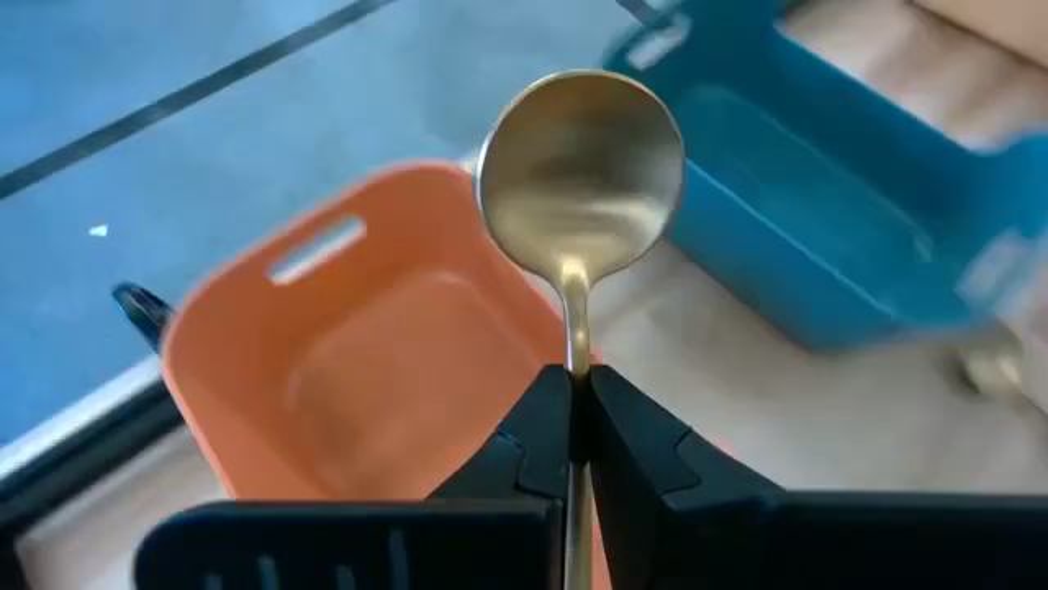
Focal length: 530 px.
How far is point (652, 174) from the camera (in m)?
0.102
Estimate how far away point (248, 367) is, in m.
0.229
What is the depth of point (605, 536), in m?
0.082
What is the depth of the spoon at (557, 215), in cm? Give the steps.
True span ≈ 3.4 cm
Edges: (478, 177), (639, 255)
Span in the image = sqrt((639 - 478)^2 + (255 - 177)^2) = 179 px
Depth = focal length * true span / span in the image = 530 * 3.4 / 179 = 10.1 cm
